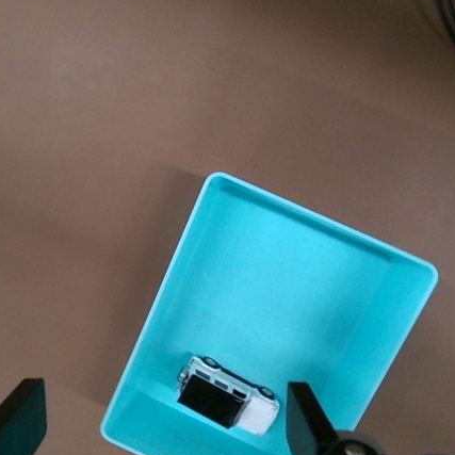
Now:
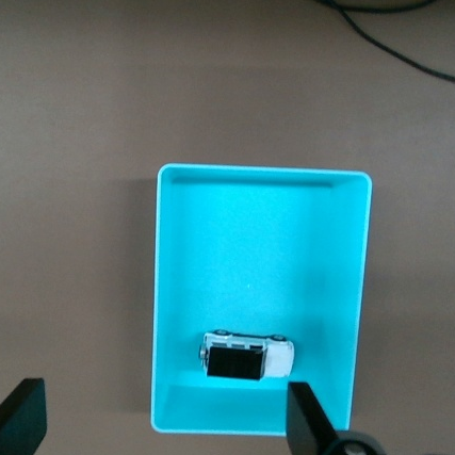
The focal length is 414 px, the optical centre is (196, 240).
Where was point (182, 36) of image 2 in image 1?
[293, 38]
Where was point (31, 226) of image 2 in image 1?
[63, 177]
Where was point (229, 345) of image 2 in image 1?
[212, 380]
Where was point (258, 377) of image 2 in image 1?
[228, 425]
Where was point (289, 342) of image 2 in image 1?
[276, 402]
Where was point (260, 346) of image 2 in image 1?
[244, 395]
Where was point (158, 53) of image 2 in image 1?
[260, 47]
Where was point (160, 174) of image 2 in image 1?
[210, 178]
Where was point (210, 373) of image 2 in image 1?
[181, 400]
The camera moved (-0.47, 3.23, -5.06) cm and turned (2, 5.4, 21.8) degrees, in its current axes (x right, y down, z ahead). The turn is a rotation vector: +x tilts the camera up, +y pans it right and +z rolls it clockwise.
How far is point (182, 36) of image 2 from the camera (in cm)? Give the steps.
In image 1: (293, 38)
Lens distortion: small
With the camera's turn undone = (293, 38) rotated by (-2, -5.4, -21.8) degrees = (176, 43)
Disparity in y = 43 - 36 = 7 px, too small to triangulate
Depth: about 49.6 cm
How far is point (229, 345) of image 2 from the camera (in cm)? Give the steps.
In image 1: (212, 380)
Lens distortion: small
With the camera's turn undone = (212, 380) rotated by (-2, -5.4, -21.8) degrees = (228, 386)
Disparity in y = 386 - 345 = 41 px
Pixels from centre = 386 - 240 = 146 px
Depth = (focal length * move down - pixels from centre * move ahead) / disparity = (414 * 3.23 - 146 * (-5.06)) / 41 = (1337.22 - (-738.76)) / 41 = 2075.98 / 41 = 50.6 cm
